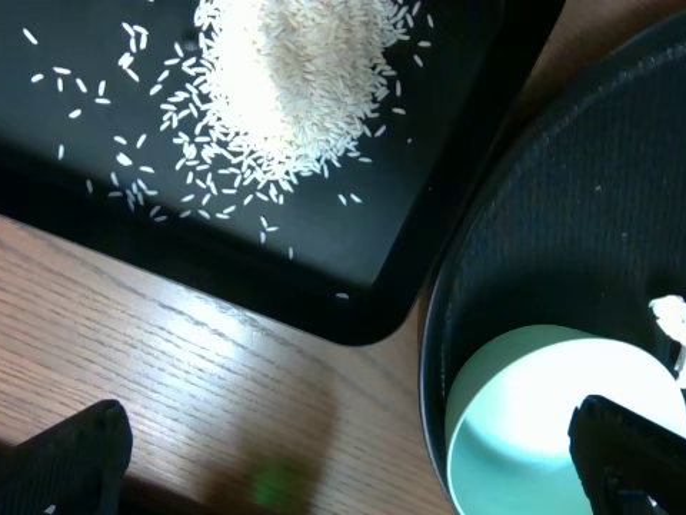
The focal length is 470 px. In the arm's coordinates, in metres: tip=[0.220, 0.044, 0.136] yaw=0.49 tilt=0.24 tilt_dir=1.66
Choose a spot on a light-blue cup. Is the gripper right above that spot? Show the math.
Light-blue cup: pixel (493, 484)
Going straight down, the gripper lands at: (323, 256)
Gap right in the picture ≈ 0.092 m
Gap up in the picture ≈ -0.126 m
Picture right, in the arm's axes = (cos(yaw), sin(yaw)) = (cos(0.49), sin(0.49)) = (0.882, 0.471)
Picture up, in the arm's axes = (-sin(yaw), cos(yaw)) = (-0.471, 0.882)
Move = gap right × picture right + gap up × picture up = 0.092 × (0.882, 0.471) + (-0.126) × (-0.471, 0.882) = (0.140, -0.068) m
New position = tip + move = (0.220, 0.044) + (0.140, -0.068) = (0.360, -0.024) m
Length of the move = √(0.140² + (-0.068)²) = 0.156 m
Lined up (within 0.02 m)? 0.156 ≥ 0.02, so no
